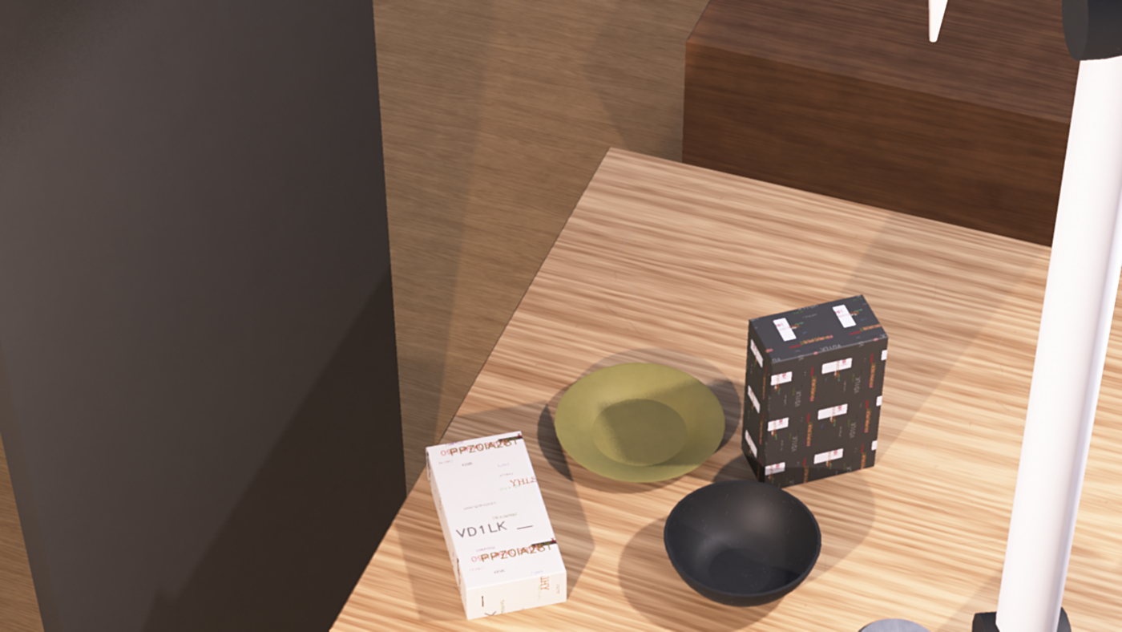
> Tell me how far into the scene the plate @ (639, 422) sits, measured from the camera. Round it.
2.3 m
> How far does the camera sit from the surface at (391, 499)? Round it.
3.0 m
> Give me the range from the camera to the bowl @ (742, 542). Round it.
2.2 m
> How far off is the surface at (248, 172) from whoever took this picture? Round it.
2.4 m
